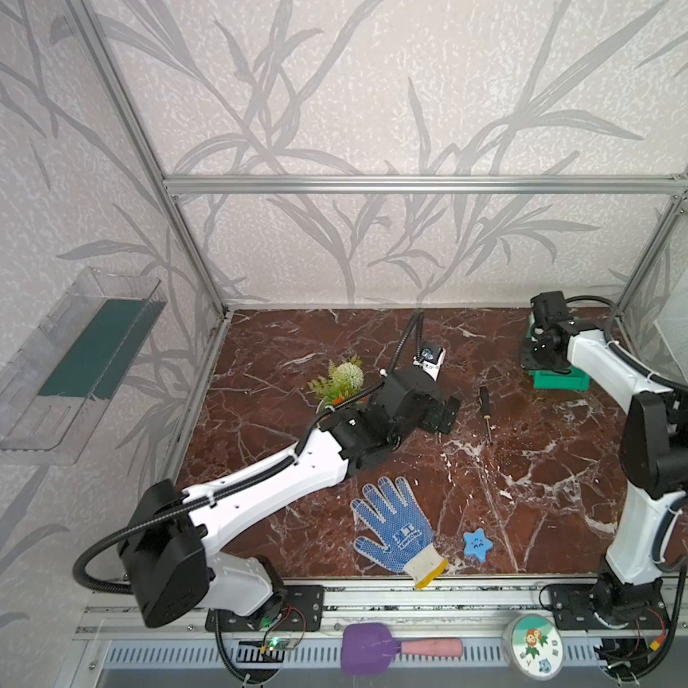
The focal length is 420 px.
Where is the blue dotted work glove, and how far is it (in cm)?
(408, 547), 81.7 cm
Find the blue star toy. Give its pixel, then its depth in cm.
(477, 544), 81.1 cm
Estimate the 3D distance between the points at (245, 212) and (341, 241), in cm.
24.2
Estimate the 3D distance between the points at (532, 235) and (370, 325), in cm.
50.0
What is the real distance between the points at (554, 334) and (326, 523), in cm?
57.6
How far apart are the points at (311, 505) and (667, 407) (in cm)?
67.6
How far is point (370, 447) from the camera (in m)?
0.547
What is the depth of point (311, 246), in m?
1.120
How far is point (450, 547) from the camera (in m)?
0.824
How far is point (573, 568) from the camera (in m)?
0.802
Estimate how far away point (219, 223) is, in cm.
106.0
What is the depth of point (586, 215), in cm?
106.3
